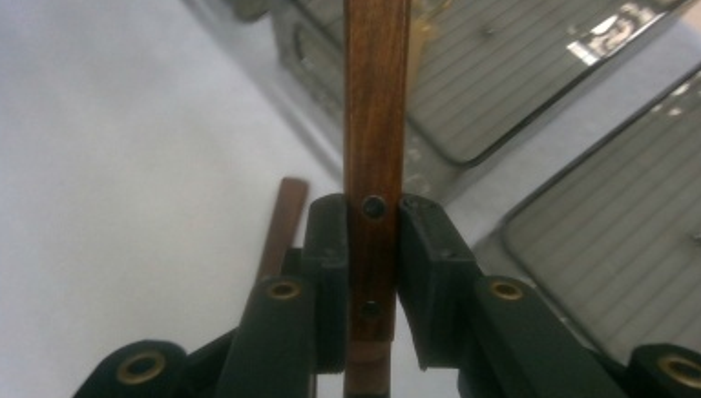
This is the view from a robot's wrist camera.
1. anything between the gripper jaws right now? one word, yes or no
Yes
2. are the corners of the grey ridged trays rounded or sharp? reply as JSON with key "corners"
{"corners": "rounded"}
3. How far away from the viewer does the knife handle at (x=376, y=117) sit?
8.1 centimetres
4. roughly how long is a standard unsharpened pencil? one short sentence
A standard new pencil is about 19 cm long.
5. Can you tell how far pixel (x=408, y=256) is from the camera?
8.3 centimetres
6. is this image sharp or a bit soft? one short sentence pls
It's a bit soft and blurry.
